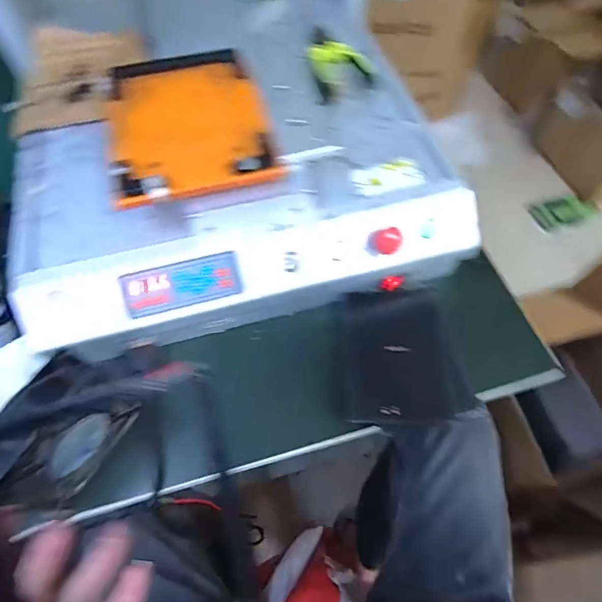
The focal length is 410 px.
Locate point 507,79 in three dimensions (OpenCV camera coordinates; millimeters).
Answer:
(819, -880, 1622)

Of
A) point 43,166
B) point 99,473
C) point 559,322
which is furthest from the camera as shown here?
point 559,322

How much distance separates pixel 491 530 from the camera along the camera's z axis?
1.600 feet

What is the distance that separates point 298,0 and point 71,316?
0.61 m

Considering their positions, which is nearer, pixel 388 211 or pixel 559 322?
pixel 388 211

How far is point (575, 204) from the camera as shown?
1.48m

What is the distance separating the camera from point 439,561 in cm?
47.1

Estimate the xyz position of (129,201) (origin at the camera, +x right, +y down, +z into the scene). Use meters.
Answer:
(-0.147, -0.085, 0.351)

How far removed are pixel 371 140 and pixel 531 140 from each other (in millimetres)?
1490

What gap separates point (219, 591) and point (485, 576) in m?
0.32

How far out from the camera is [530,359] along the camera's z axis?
45.2 centimetres

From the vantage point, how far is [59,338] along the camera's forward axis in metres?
0.39

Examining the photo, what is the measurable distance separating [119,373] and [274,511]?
74.2 cm

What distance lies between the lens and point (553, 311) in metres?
0.92

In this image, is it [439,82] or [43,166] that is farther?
[439,82]

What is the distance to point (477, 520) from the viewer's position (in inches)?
19.31

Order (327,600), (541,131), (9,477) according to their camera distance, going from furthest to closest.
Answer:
1. (541,131)
2. (327,600)
3. (9,477)

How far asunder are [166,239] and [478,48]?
1.93m

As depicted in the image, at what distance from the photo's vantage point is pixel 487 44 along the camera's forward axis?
1.70 metres

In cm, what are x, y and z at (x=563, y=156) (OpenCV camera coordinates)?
(99.6, -54.7, 154.8)

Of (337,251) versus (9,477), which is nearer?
(9,477)

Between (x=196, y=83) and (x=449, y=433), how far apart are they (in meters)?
0.52

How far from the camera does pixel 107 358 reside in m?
0.40
